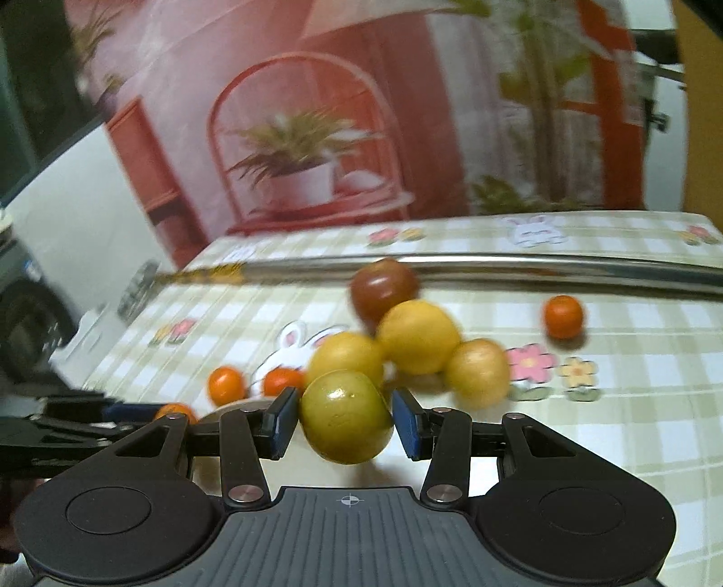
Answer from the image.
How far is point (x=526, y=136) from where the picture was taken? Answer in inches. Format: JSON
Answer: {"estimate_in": 18.9}
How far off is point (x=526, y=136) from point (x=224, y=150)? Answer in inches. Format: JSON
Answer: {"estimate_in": 24.3}
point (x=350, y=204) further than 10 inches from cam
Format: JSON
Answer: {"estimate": true}
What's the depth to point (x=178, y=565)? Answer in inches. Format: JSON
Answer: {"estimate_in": 1.3}
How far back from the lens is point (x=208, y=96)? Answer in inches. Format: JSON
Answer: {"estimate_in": 22.2}
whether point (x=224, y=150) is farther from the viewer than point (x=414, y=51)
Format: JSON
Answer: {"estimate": true}
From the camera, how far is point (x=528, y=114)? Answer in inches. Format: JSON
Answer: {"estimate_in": 17.7}
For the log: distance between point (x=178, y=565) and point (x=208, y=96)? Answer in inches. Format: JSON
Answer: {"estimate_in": 30.7}
